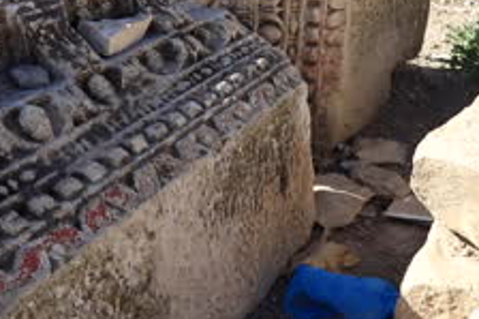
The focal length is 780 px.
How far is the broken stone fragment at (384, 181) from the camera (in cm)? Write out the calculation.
Edge pixels: (350, 171), (410, 191)
Actual size ≈ 31.4 cm
Size in the image = √((410 - 350)² + (191 - 171)²) = 63 px
Depth = focal length × actual size / size in the image = 780 × 31.4 / 63 = 388.8 cm
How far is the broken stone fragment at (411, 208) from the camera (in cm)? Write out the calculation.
Edge pixels: (383, 211), (432, 218)
Actual size ≈ 22.6 cm
Size in the image = √((432 - 383)² + (218 - 211)²) = 49 px
Depth = focal length × actual size / size in the image = 780 × 22.6 / 49 = 359.8 cm
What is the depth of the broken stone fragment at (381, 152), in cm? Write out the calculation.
Edge pixels: (353, 150), (409, 152)
Actual size ≈ 29.4 cm
Size in the image = √((409 - 353)² + (152 - 150)²) = 56 px
Depth = focal length × actual size / size in the image = 780 × 29.4 / 56 = 409.5 cm
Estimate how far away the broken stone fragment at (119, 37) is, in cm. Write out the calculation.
Edge pixels: (78, 30), (152, 19)
Actual size ≈ 22.8 cm
Size in the image = √((152 - 78)² + (30 - 19)²) = 75 px
Depth = focal length × actual size / size in the image = 780 × 22.8 / 75 = 237.1 cm
